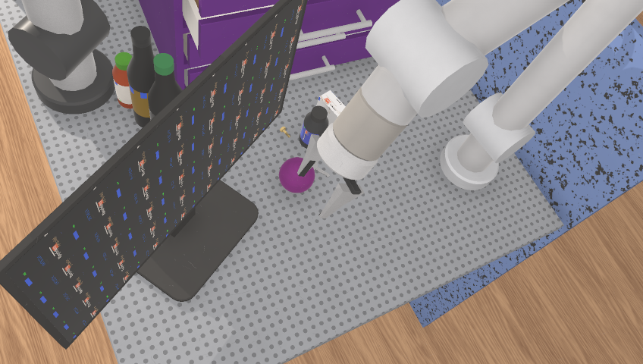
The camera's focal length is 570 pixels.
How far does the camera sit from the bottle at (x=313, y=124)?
41.4 in
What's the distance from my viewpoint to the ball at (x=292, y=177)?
39.9 in
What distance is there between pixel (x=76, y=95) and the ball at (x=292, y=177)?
16.6 in
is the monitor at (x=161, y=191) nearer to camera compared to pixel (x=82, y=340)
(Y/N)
Y
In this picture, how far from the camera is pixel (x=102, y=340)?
67.1 in
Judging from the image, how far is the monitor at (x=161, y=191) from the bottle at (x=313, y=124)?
14.9 in
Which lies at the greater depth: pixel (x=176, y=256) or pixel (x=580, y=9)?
pixel (x=176, y=256)
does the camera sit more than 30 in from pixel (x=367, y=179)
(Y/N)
Y
